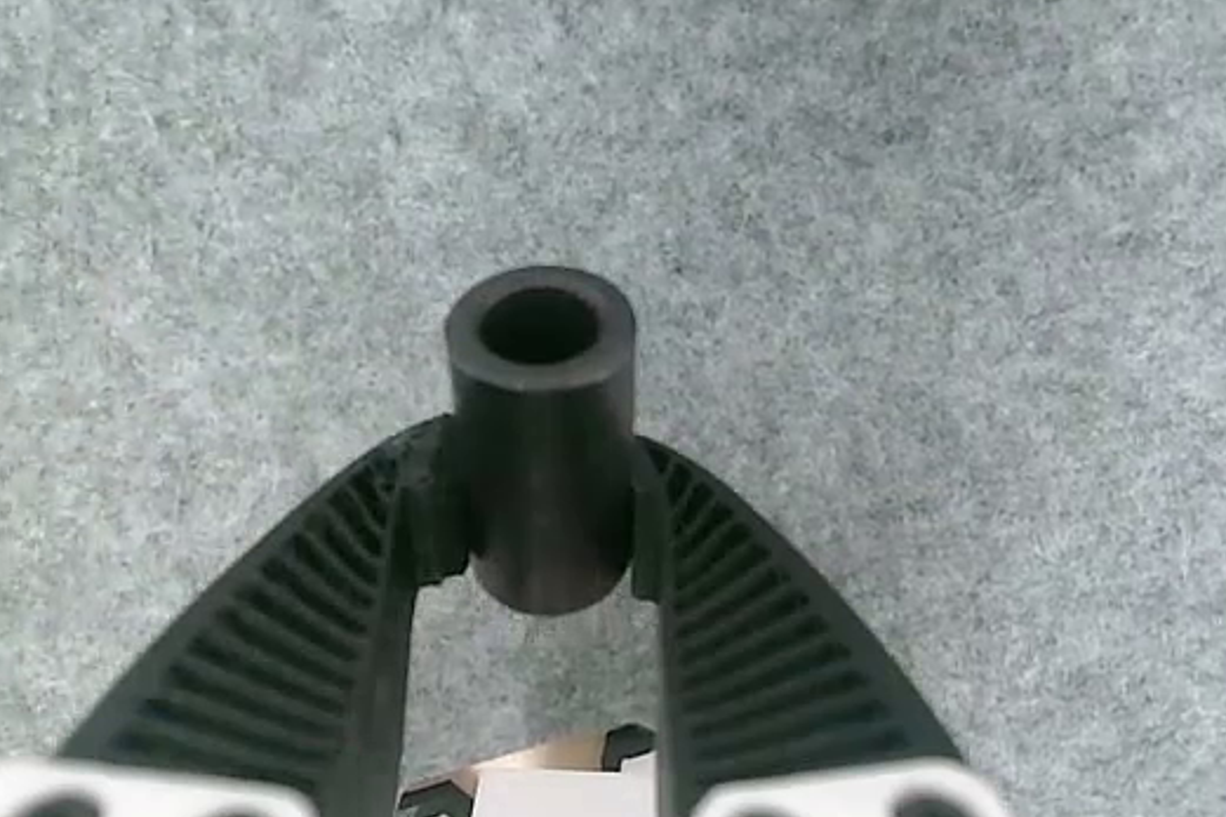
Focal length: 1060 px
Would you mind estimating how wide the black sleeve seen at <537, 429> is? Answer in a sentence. Width-wise, the black sleeve seen at <537, 429> comes in at 2.0 cm.
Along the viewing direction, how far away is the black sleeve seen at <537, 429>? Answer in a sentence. Along the camera's viewing axis, the black sleeve seen at <537, 429> is 11.3 cm out.
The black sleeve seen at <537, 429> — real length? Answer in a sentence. The length of the black sleeve seen at <537, 429> is about 4.4 cm.
